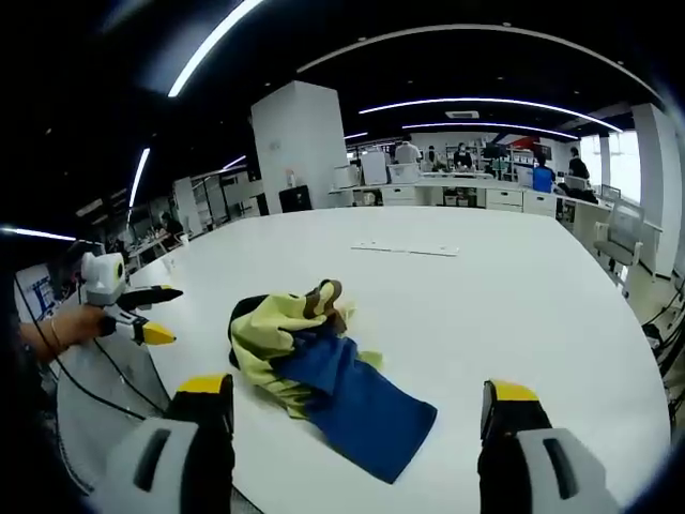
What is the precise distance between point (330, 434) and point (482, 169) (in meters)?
6.236

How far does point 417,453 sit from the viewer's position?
151 millimetres

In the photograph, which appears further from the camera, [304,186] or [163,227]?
[163,227]

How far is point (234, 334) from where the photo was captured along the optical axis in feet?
0.862

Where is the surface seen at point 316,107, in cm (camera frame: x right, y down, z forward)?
(-53.2, -236.7, 252.2)

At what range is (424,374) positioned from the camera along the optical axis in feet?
0.773

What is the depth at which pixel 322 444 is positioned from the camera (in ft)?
0.564

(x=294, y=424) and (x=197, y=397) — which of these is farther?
(x=294, y=424)

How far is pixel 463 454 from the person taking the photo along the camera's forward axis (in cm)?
13.7

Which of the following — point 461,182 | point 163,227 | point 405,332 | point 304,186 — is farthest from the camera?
point 163,227

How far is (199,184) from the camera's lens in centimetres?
482.3

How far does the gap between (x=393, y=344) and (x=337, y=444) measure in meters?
0.153

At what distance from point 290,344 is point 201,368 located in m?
0.188

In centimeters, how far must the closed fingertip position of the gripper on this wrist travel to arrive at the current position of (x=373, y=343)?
17.4

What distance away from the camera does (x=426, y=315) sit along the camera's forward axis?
33.3cm

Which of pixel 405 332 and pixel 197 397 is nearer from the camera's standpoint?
pixel 197 397

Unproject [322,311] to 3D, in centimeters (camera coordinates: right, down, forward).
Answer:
(-4.3, 4.9, 30.5)

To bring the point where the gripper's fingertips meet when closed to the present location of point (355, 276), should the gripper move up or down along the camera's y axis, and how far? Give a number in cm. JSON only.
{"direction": "up", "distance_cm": 5.1}

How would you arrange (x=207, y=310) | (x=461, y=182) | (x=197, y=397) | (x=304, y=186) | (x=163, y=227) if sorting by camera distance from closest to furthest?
1. (x=197, y=397)
2. (x=207, y=310)
3. (x=461, y=182)
4. (x=304, y=186)
5. (x=163, y=227)

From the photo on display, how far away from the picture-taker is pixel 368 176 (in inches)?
96.34

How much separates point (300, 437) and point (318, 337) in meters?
0.122

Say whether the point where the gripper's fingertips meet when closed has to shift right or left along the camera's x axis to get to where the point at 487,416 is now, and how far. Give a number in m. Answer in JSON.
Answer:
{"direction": "right", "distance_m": 0.045}

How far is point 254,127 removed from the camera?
2686mm

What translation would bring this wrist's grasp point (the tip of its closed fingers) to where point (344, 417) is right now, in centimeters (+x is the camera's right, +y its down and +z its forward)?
(-2.1, 8.3, 6.2)

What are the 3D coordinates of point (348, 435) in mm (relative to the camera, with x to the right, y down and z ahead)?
(-5, 151, 175)

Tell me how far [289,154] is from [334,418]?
316.1 cm

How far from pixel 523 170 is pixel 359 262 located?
9.010 ft
